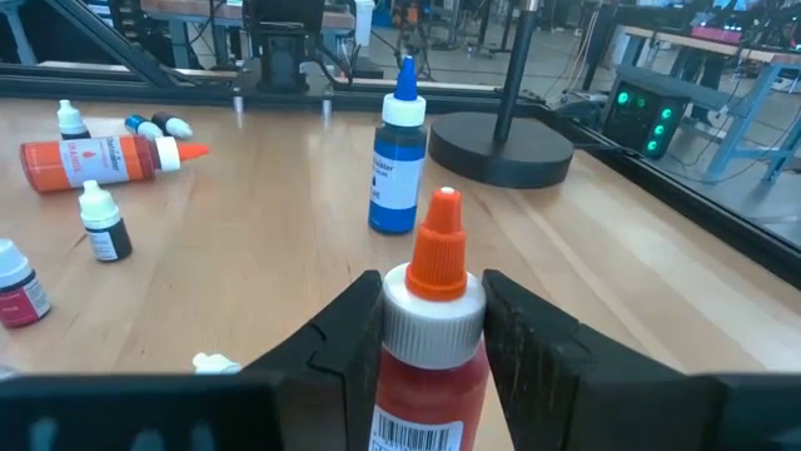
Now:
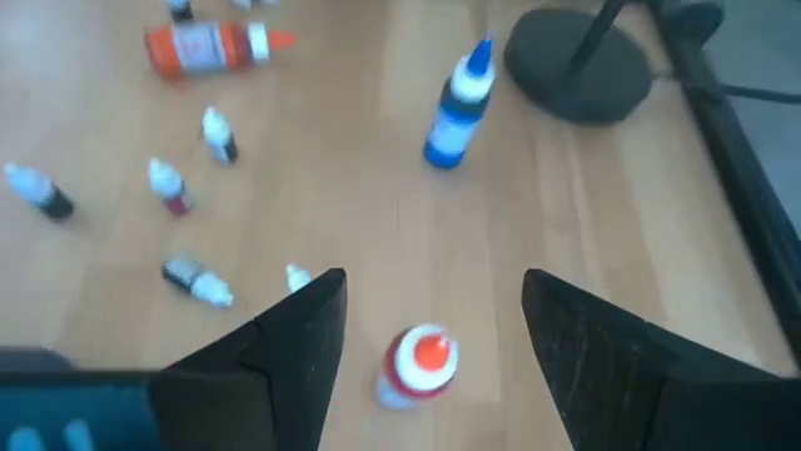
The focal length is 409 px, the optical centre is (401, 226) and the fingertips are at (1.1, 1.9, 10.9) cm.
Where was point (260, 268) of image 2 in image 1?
[151, 367]
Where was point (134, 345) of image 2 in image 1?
out of view
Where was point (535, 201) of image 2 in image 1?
[511, 249]
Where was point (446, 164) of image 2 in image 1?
[399, 230]
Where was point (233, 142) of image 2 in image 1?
[123, 226]
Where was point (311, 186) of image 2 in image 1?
[232, 269]
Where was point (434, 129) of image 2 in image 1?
[375, 183]
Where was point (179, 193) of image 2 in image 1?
[21, 281]
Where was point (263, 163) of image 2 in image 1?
[168, 254]
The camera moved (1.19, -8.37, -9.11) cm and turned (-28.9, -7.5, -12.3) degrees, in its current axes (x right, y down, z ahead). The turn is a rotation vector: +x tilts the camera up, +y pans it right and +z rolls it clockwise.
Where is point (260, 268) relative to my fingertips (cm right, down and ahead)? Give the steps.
In image 1: (151, 367)
Lens distortion: small
With the camera's turn undone = (151, 367) rotated by (28.9, 7.5, 12.3) degrees = (221, 107)
Parallax in y = 107 - 268 = -161 px
Pixels from centre = 107 - 226 = -119 px
Depth = (focal length × move down - pixels from centre × move ahead) / parallax = (409 × (-8.37) - (-119) × (-9.11)) / (-161) = (-3423.33 - 1084.09) / (-161) = -4507.42 / (-161) = 28.0 cm
Right of the camera = (x - centre x) × depth / focal length = (260 - 401) × 28.0 / 409 = -9.7 cm
Down from the camera = (y - centre y) × depth / focal length = (268 - 226) × 28.0 / 409 = 2.9 cm
From the fingertips = (right, down, depth) - fingertips = (-9.7, 2.9, 28.0) - (1.1, 1.9, 10.9) = (-10.8, 1.0, 17.1) cm
Between the fingers? no
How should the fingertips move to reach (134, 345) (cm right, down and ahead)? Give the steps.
In image 1: out of view, so can't triangulate
Depth by eye ≈ 25.2 cm
Right of the camera ≈ -16.6 cm
Down from the camera ≈ 7.4 cm
From the fingertips = (right, down, depth) - fingertips = (-16.6, 7.4, 25.2) - (1.1, 1.9, 10.9) = (-17.7, 5.5, 14.3) cm
Between the fingers? no
